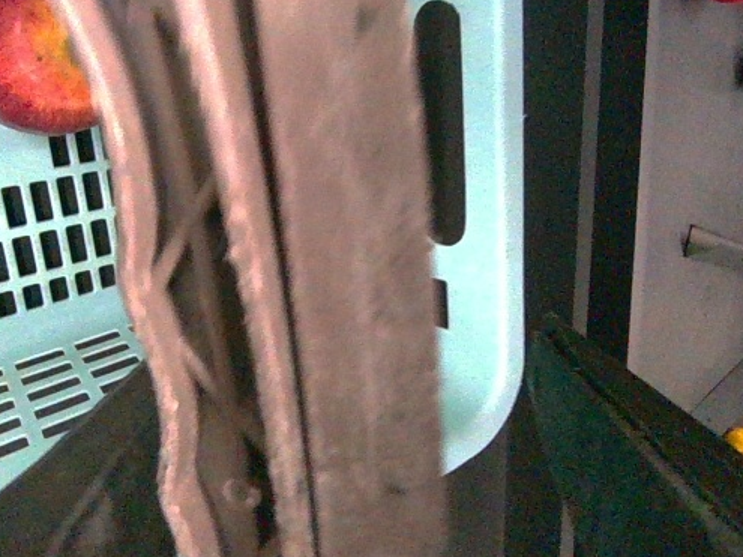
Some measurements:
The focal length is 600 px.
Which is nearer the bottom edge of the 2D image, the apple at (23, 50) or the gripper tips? the gripper tips
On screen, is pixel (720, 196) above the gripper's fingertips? yes
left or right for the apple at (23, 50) left
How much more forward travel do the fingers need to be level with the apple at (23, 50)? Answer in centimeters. 16.7
